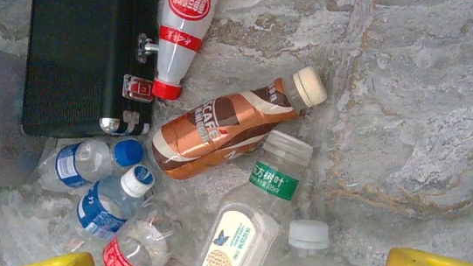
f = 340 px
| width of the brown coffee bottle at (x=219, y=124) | 0.055 m |
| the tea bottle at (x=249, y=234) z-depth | 0.264 m |
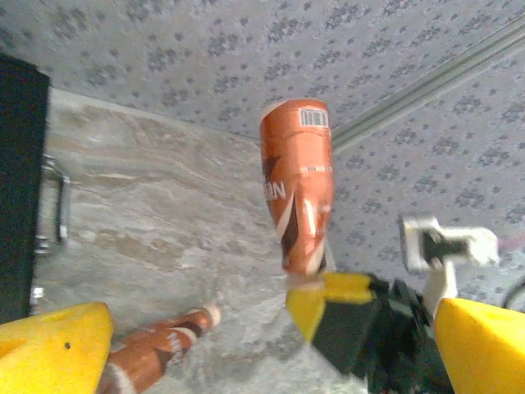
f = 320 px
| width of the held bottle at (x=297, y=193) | 0.054 m |
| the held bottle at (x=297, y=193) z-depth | 0.240 m |
